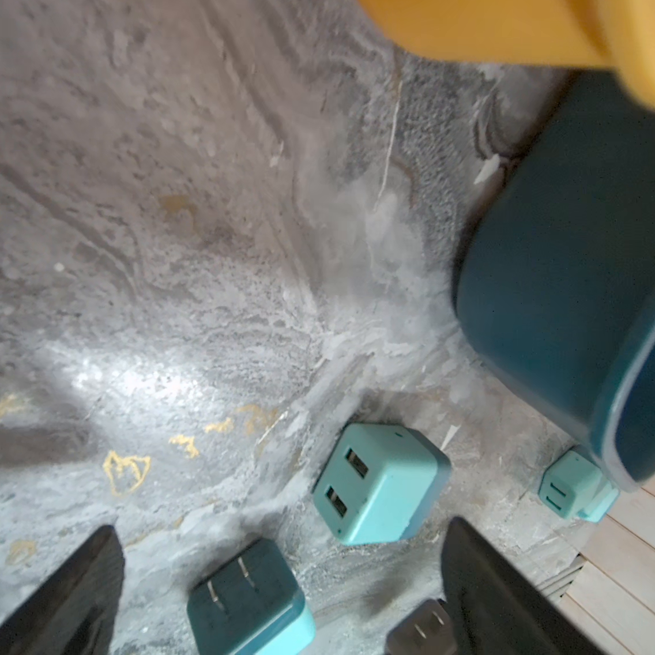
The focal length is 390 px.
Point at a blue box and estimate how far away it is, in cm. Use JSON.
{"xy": [386, 473], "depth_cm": 14.3}
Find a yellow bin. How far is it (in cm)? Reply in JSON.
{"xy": [474, 7], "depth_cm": 6.5}
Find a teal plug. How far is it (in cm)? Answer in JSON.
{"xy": [578, 492], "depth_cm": 30.0}
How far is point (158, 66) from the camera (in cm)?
8.0
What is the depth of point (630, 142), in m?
0.106
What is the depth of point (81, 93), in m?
0.075
